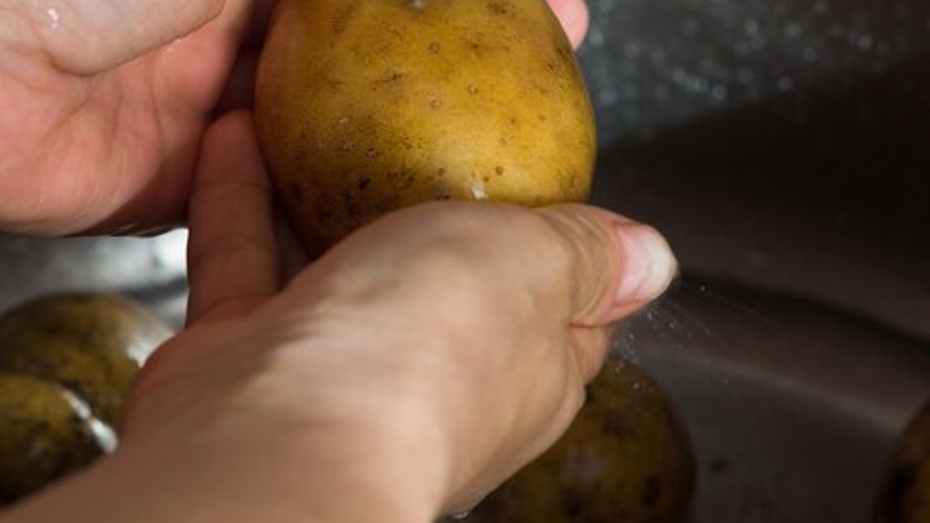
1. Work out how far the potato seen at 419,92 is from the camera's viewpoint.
The potato seen at 419,92 appears at a camera distance of 47.6 centimeters.
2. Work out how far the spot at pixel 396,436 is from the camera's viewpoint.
The spot at pixel 396,436 appears at a camera distance of 39.2 centimeters.
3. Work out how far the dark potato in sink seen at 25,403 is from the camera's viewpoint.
The dark potato in sink seen at 25,403 appears at a camera distance of 59.8 centimeters.
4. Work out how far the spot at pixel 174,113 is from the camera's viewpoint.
The spot at pixel 174,113 appears at a camera distance of 55.2 centimeters.
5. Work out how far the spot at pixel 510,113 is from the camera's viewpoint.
The spot at pixel 510,113 appears at a camera distance of 47.7 centimeters.
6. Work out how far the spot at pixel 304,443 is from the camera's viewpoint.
The spot at pixel 304,443 appears at a camera distance of 38.1 centimeters.
